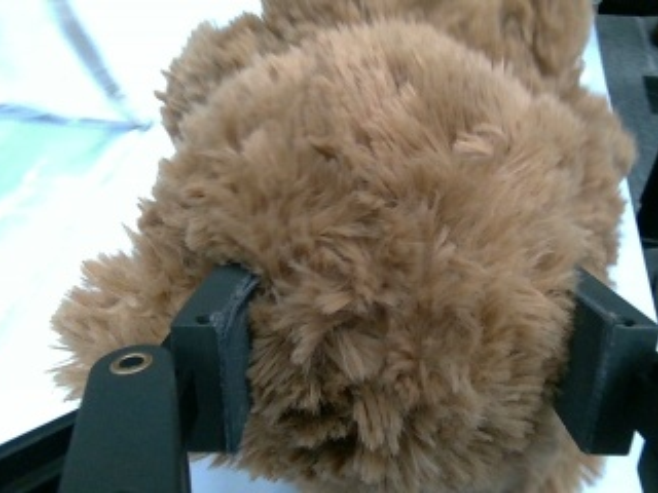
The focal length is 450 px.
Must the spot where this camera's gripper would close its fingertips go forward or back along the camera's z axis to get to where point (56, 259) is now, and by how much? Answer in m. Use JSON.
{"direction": "forward", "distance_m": 0.131}

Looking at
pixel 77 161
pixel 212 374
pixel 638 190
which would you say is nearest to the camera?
pixel 212 374

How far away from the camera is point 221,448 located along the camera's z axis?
0.241 ft

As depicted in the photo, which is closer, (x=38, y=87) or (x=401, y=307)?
(x=401, y=307)

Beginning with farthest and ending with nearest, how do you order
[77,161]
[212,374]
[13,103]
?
1. [13,103]
2. [77,161]
3. [212,374]

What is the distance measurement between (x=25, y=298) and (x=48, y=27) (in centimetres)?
25.4

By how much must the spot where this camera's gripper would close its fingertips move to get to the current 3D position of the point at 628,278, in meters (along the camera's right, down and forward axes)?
(0.133, 0.008, 0.099)

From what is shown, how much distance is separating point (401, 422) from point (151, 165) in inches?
9.80

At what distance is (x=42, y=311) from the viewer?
8.97 inches

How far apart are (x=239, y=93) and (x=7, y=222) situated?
0.771 feet

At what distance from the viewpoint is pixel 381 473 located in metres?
0.08

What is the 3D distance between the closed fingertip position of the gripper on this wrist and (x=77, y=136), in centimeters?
26.7

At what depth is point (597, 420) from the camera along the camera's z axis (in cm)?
7.1

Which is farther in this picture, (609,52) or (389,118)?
(609,52)

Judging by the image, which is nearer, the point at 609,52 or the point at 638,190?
the point at 638,190

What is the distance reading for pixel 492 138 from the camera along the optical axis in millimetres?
82

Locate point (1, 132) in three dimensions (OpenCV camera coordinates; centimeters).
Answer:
(-21.5, -7.5, 30.2)

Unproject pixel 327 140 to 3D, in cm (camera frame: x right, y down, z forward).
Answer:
(0.0, -1.9, 8.1)

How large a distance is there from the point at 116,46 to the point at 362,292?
362 millimetres

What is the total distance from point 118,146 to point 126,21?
14.6 centimetres

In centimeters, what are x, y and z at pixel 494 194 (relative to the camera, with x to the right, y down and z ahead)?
(2.9, -0.9, 7.7)

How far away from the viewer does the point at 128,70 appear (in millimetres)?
331

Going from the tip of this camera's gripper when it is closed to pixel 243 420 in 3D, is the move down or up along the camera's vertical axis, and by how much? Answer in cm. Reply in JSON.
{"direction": "down", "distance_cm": 2.3}

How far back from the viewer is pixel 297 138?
0.275ft

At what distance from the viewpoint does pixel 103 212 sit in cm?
26.0

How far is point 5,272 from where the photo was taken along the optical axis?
0.24 m

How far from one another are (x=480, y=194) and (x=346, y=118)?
0.03 metres
